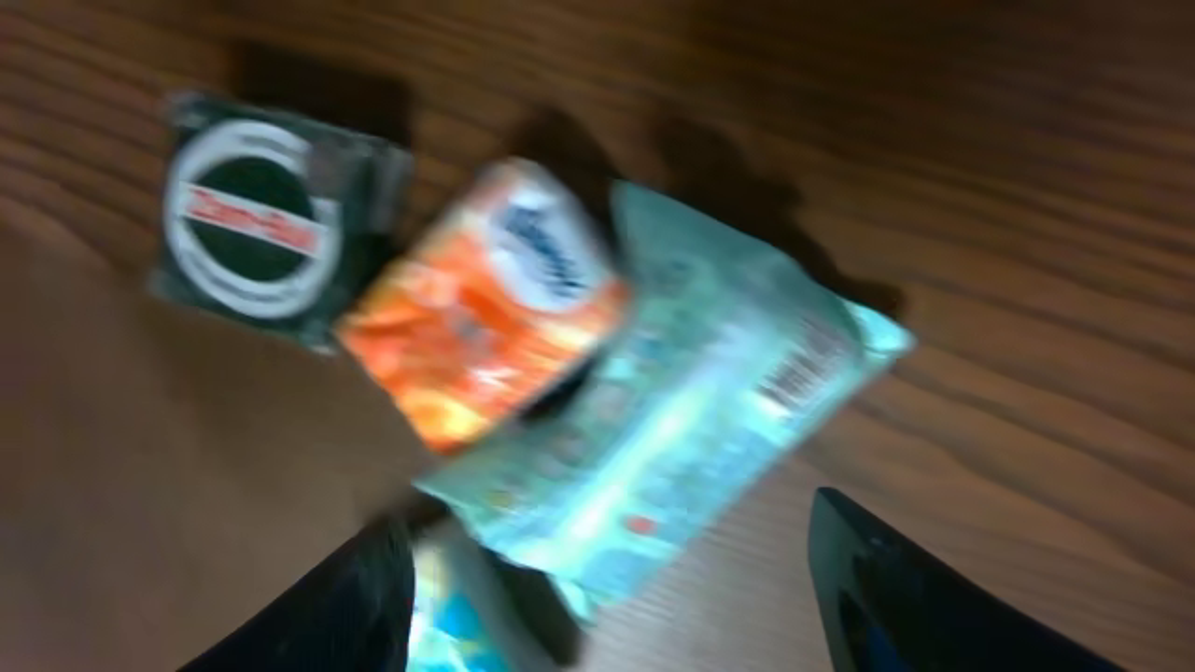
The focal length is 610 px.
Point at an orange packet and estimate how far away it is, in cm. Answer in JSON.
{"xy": [475, 307], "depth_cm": 15.9}
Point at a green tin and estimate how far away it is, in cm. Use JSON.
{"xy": [271, 213], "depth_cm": 17.0}
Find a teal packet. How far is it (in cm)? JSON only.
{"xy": [674, 430], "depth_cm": 14.7}
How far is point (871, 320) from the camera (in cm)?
15.7
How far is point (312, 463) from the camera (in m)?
0.211
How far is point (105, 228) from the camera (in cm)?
21.0
